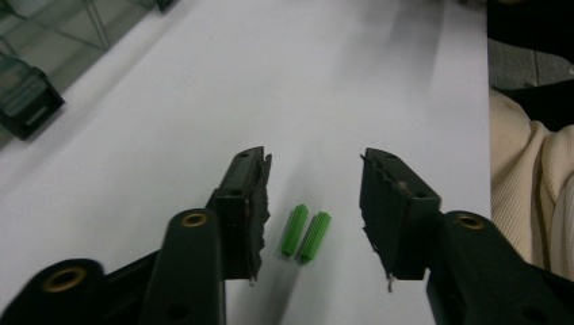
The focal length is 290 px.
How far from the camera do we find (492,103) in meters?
0.302

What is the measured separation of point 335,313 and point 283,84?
0.439ft

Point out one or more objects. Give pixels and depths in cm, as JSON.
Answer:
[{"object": "white table", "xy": [352, 81], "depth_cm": 20.2}]

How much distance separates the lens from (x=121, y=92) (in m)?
0.166

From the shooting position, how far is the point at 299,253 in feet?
0.452

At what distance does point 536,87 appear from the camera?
13.84 inches

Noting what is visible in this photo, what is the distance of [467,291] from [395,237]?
0.025 meters

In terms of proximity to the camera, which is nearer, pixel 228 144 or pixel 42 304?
pixel 42 304

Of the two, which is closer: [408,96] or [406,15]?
[408,96]

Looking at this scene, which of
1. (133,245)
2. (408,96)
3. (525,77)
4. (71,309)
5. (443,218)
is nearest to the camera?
(71,309)

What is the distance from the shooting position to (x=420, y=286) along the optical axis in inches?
5.58

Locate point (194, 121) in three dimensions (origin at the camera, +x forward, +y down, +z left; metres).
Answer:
(0.165, -0.023, 0.052)

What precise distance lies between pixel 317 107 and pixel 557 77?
1.589 meters

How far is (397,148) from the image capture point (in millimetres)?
180

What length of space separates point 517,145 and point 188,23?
303mm

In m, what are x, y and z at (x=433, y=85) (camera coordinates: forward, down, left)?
(0.213, -0.056, -0.107)

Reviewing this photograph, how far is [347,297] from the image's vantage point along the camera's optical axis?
134 mm

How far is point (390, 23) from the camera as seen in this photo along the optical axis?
9.52 inches
